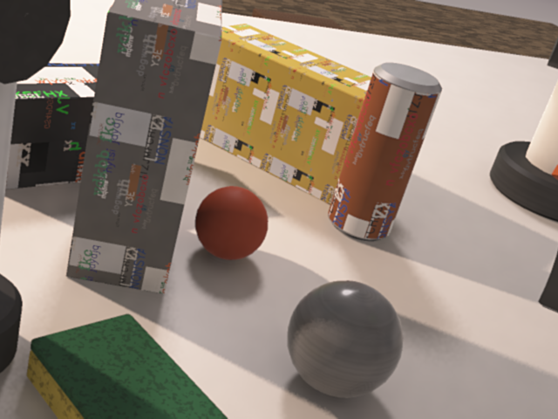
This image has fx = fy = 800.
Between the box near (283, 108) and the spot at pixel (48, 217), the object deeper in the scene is the box near (283, 108).
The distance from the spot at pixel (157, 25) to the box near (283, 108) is 10 inches.
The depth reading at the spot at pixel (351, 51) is 45 inches.
